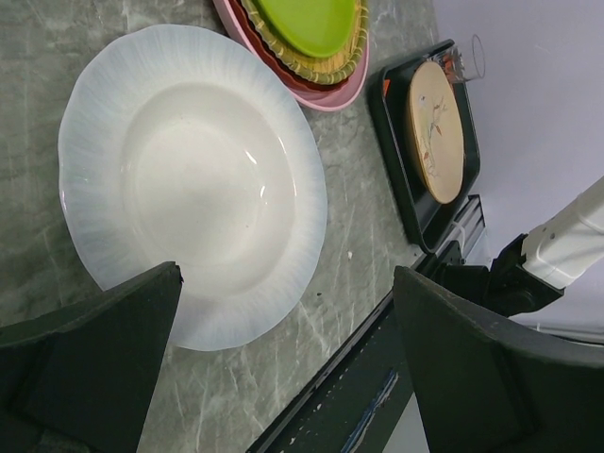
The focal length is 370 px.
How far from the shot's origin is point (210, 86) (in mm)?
219

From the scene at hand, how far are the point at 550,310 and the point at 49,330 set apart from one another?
2.907ft

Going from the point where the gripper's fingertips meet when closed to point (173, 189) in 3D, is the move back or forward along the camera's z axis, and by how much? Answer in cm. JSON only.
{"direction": "forward", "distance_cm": 7.5}

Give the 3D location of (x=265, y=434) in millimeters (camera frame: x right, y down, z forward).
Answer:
(-26, 154, 275)

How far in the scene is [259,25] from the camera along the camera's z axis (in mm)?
258

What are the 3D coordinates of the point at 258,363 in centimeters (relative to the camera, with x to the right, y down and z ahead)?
(-3.2, 10.0, 27.3)

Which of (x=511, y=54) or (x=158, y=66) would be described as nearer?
(x=158, y=66)

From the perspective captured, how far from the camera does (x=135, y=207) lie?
20.4 centimetres

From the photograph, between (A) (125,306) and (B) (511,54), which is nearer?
(A) (125,306)

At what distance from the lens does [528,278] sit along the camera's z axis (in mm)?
425

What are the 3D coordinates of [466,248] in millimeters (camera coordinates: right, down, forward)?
(294, 35, 652)

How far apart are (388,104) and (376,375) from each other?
0.31 meters

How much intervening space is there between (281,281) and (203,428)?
10.6 cm

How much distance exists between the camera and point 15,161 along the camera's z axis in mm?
168

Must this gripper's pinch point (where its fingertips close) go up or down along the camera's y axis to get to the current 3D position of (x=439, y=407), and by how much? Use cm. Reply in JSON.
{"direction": "down", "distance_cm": 3.0}

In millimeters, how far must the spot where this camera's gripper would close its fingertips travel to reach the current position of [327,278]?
199

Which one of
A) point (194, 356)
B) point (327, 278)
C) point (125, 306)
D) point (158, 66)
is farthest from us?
point (327, 278)

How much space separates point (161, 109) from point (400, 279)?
0.16 meters

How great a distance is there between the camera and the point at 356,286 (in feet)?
1.25

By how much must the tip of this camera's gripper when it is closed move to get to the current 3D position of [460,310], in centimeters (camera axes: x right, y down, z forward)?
(4.7, 0.3, -5.4)

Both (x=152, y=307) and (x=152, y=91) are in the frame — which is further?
(x=152, y=91)

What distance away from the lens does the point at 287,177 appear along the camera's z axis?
268 mm

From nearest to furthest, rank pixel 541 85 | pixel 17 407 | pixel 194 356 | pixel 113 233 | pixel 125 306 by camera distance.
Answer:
pixel 17 407, pixel 125 306, pixel 113 233, pixel 194 356, pixel 541 85

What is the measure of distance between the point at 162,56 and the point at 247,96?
2.41 inches

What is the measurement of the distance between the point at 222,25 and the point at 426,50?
0.36 meters

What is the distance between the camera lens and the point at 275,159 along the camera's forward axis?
265 mm

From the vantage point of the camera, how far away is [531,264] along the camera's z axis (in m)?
0.42
